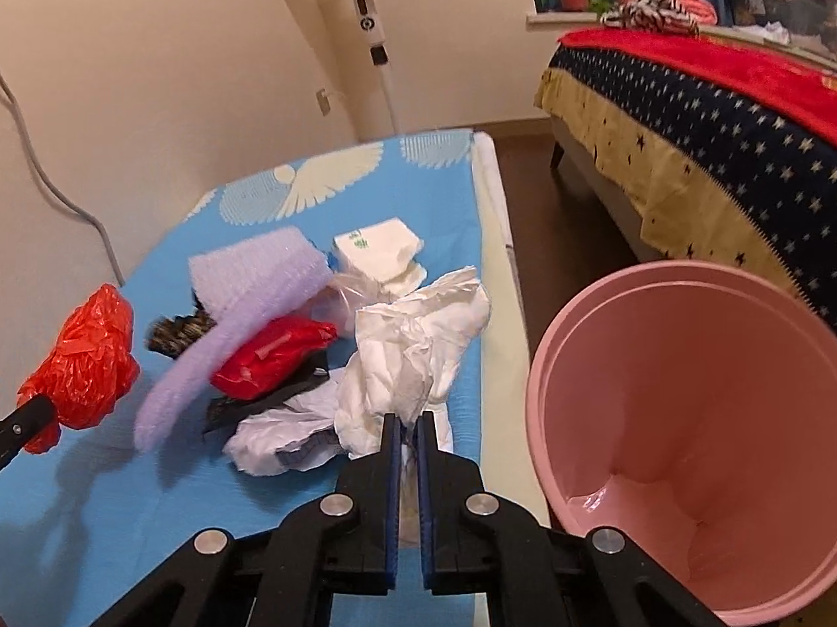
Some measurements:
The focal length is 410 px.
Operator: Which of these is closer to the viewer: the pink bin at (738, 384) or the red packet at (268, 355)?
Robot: the red packet
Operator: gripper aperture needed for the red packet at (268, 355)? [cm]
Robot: 2.7 cm
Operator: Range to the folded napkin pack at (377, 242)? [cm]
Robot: 31.4 cm
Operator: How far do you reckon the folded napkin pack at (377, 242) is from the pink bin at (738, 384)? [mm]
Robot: 330 mm
